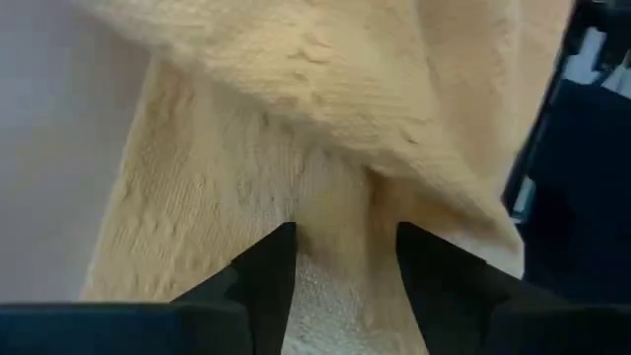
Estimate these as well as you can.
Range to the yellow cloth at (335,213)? ~105 mm
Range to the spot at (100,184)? ~100 mm
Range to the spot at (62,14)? ~94 mm
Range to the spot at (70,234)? ~100 mm
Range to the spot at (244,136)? ~101 mm
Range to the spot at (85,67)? ~94 mm
